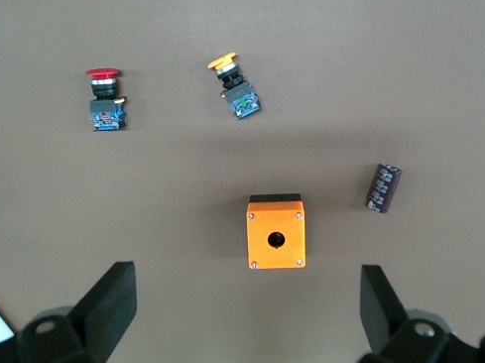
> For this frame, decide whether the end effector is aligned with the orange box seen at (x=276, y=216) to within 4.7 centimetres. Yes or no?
No
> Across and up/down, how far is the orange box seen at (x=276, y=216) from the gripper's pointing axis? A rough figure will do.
Right 1 centimetre / down 8 centimetres
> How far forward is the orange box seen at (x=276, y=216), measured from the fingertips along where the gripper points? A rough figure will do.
31 centimetres
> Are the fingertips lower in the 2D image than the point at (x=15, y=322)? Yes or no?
No
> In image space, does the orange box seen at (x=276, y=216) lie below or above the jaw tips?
Above
